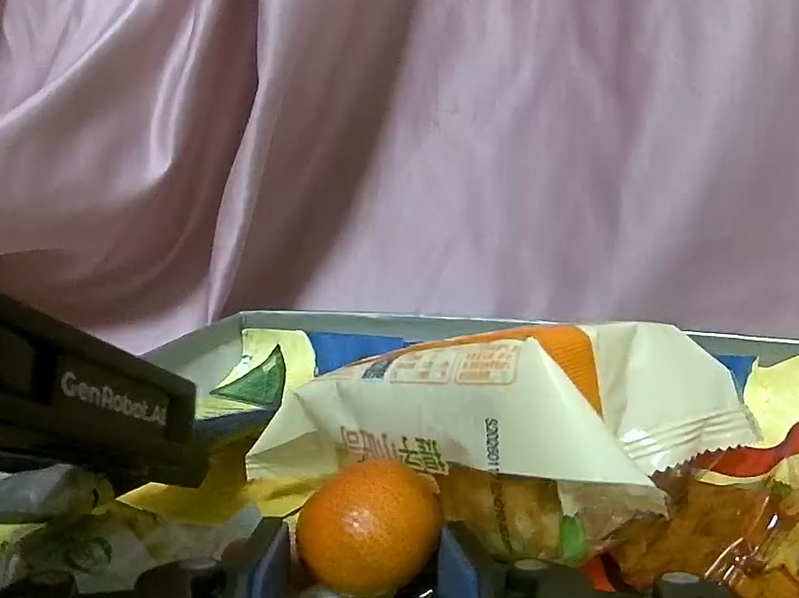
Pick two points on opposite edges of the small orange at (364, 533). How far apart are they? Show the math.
Physical size ≈ 3.4 cm
Endpoints: (317, 581), (423, 475)
Size in pixels = √((423 - 317)² + (581 - 475)²) = 150 px
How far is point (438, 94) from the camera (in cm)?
42.3
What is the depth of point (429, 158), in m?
0.430
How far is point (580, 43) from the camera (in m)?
0.362
